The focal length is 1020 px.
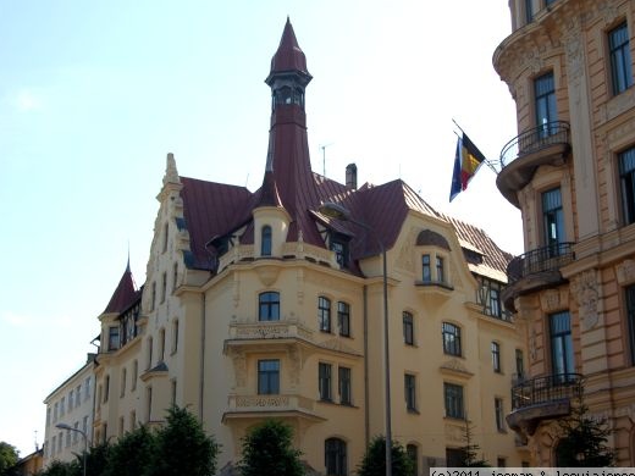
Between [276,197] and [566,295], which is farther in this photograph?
[276,197]

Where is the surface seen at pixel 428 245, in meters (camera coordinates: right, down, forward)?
(5.92, 0.43, 54.73)

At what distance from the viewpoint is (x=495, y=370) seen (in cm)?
5866

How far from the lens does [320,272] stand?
50.7m

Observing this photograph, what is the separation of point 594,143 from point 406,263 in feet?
80.8

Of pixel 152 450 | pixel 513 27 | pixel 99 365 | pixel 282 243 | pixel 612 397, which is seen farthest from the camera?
pixel 99 365

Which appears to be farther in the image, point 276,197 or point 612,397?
point 276,197

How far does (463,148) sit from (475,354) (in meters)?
22.2

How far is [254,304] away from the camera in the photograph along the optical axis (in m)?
49.5

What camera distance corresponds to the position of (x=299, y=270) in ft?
163

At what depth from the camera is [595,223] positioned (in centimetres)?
2958

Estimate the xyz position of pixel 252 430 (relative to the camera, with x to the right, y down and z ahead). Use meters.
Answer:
(-2.71, 7.97, 42.16)

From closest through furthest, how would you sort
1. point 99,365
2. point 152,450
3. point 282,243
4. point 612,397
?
1. point 612,397
2. point 152,450
3. point 282,243
4. point 99,365

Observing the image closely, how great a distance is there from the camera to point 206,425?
51.0m

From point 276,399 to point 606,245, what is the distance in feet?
72.6

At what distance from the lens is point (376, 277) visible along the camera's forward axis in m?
52.4

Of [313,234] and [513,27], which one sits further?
[313,234]

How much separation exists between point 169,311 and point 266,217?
10.1 m

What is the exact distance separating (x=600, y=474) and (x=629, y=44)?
40.9ft

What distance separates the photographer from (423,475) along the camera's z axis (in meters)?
51.2

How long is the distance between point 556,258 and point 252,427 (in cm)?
2023

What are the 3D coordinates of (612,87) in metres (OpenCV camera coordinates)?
(8.67, -4.44, 30.14)

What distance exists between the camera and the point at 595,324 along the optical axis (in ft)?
95.1
